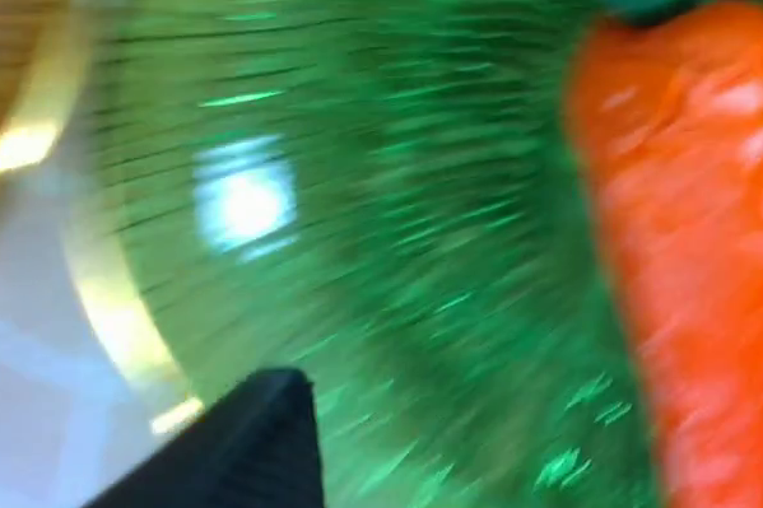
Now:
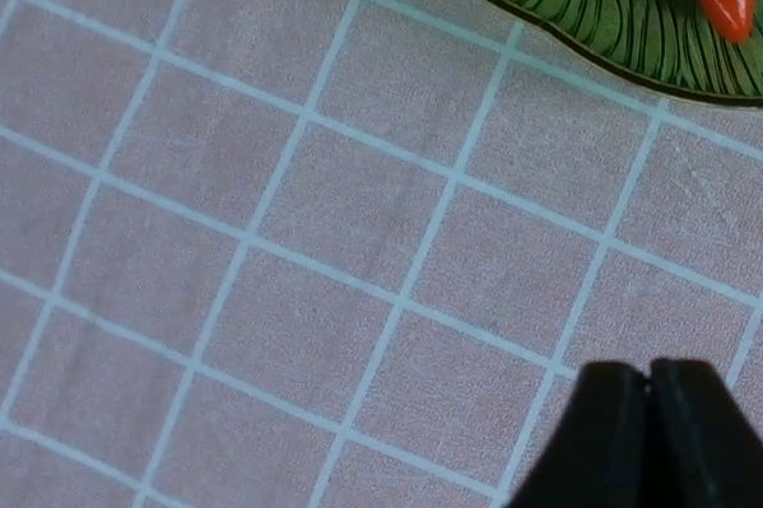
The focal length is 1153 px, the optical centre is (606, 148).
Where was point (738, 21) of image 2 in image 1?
out of view
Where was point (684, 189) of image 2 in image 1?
out of view
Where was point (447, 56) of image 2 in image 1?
out of view
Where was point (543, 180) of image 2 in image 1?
out of view
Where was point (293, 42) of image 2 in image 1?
out of view
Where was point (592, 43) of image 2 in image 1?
out of view
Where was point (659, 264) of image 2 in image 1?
out of view
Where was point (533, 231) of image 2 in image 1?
out of view
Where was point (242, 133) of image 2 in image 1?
out of view
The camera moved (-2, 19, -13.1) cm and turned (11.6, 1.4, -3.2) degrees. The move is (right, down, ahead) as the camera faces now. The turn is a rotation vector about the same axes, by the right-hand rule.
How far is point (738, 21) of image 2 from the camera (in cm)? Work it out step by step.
In image 1: out of view, so can't triangulate
Estimated depth ≈ 32.1 cm
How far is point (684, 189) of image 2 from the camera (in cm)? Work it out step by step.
In image 1: out of view, so can't triangulate
Estimated depth ≈ 34.1 cm
